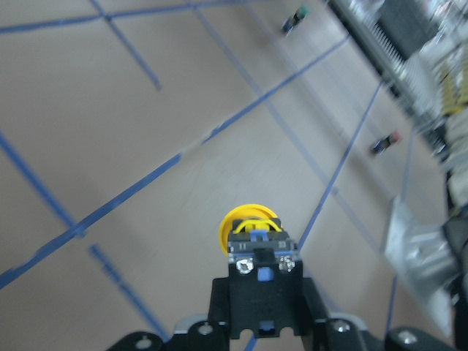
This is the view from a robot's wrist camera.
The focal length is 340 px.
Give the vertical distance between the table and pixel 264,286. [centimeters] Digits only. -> 22.5
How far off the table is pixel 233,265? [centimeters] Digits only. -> 22.1
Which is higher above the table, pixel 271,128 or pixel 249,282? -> pixel 249,282
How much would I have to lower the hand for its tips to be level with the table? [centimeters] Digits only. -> 19.7
